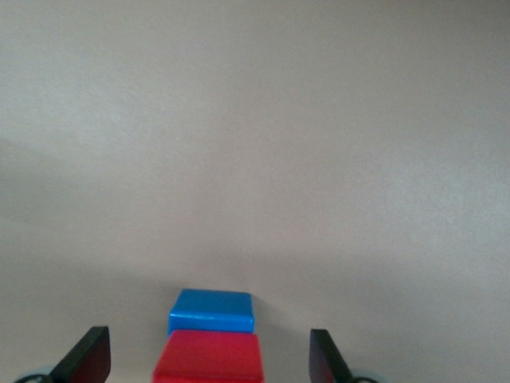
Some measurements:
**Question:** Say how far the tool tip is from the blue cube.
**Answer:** 3.8 cm.

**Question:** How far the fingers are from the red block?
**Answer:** 2.5 cm.

